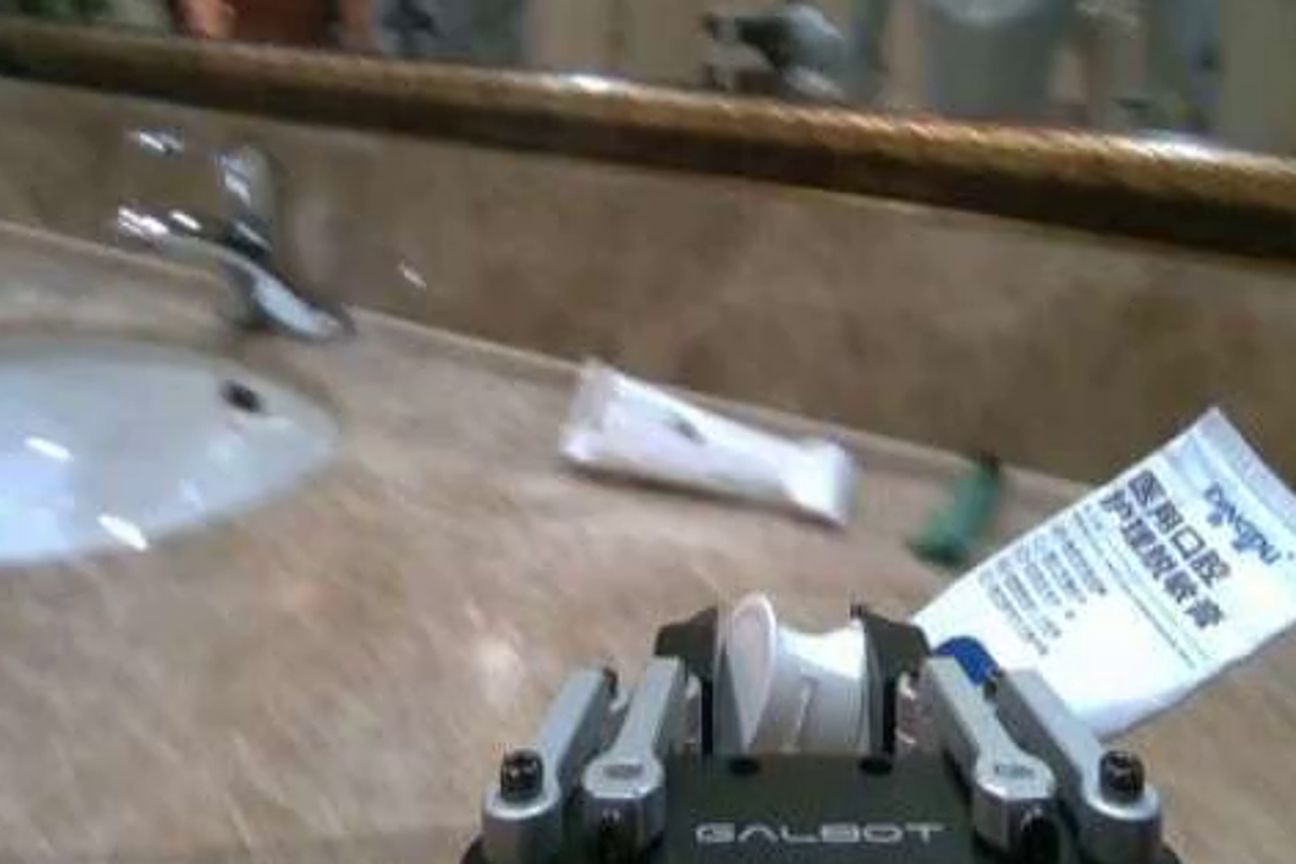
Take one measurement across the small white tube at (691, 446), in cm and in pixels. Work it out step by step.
Actual size ≈ 17.9 cm
Edges: (573, 410), (852, 495)
Apparent size = √((852 - 573)² + (495 - 410)²) = 292 px
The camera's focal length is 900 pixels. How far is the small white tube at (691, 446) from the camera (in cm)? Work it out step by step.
Depth = focal length × actual size / apparent size = 900 × 17.9 / 292 = 55.2 cm
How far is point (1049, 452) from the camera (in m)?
0.611
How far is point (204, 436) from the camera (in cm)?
59.2
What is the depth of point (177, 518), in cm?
49.0
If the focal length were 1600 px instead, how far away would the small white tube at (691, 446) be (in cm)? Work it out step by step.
Depth = focal length × actual size / apparent size = 1600 × 17.9 / 292 = 98.1 cm
